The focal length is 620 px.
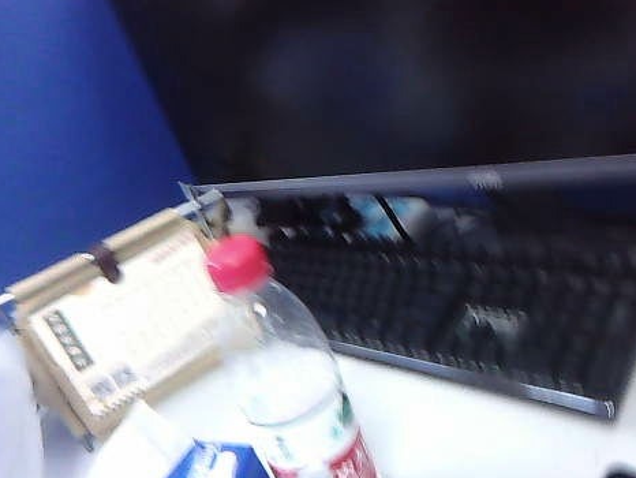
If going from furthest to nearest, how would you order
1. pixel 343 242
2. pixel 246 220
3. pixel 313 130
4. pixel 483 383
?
pixel 246 220 > pixel 343 242 > pixel 313 130 > pixel 483 383

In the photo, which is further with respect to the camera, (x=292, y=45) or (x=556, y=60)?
(x=292, y=45)

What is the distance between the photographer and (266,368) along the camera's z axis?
342mm

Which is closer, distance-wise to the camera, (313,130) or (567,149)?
(567,149)

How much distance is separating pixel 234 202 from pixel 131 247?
0.954ft

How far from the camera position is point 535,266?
515 millimetres

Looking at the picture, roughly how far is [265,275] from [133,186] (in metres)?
0.58

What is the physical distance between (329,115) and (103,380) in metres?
0.32

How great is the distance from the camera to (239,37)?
51.7 cm

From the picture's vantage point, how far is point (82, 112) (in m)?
0.80

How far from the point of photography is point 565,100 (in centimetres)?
42.0

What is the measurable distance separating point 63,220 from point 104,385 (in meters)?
0.28

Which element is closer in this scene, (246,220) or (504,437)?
(504,437)

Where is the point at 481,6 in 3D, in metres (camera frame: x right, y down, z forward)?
(0.108, -0.154, 0.408)

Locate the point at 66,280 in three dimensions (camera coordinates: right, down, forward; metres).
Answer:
(-0.229, 0.038, 0.582)

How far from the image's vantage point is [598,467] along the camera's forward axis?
40.5cm

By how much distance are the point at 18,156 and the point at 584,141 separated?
62.3 cm

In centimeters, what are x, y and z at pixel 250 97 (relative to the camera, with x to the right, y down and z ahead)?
(-5.9, -12.4, 55.3)

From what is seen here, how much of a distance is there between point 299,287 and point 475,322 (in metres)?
0.20

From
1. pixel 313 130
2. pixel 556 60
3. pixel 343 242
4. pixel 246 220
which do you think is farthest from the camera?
pixel 246 220

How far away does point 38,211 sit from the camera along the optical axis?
0.77m

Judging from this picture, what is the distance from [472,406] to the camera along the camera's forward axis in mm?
482

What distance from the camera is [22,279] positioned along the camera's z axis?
765mm
